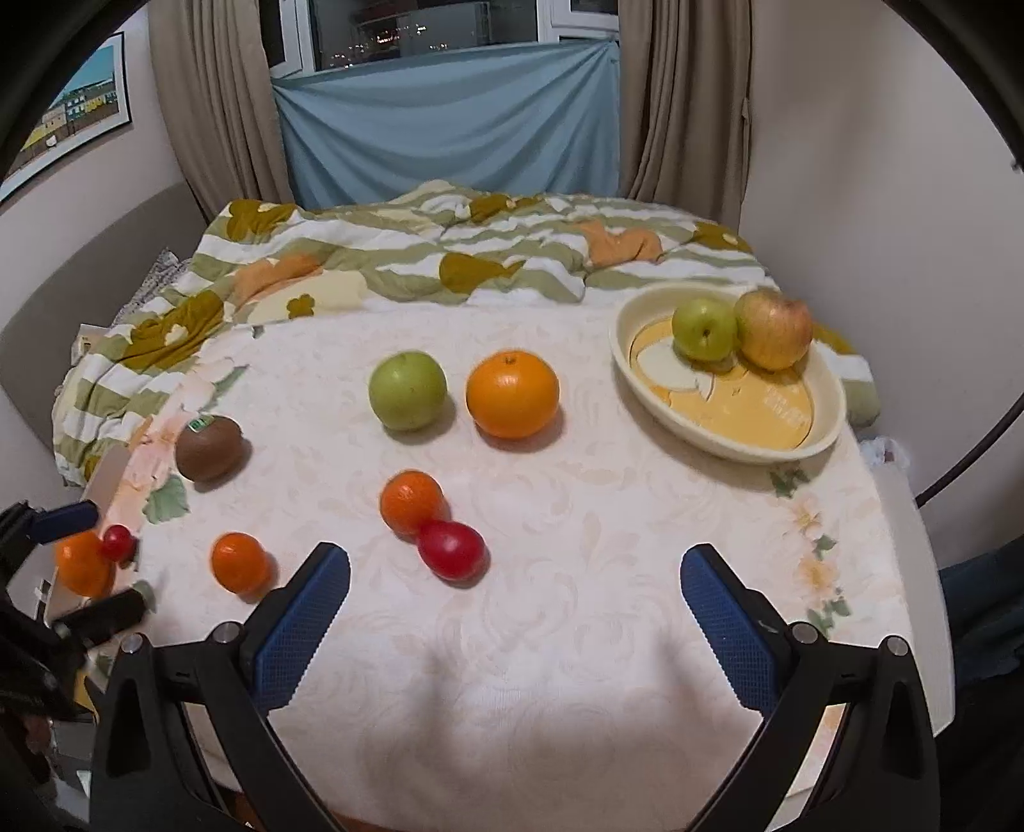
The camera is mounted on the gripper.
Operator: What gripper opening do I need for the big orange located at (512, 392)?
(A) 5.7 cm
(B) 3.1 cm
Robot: (A)
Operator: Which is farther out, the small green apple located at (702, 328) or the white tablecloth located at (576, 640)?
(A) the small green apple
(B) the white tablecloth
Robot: (A)
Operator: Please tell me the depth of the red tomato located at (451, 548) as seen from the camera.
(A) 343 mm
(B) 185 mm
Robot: (B)
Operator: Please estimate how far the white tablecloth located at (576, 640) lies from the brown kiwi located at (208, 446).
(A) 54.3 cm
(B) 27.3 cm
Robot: (B)
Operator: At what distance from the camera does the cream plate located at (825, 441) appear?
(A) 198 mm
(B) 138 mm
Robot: (A)
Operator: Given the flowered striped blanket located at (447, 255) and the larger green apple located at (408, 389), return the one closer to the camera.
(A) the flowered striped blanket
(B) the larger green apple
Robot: (B)
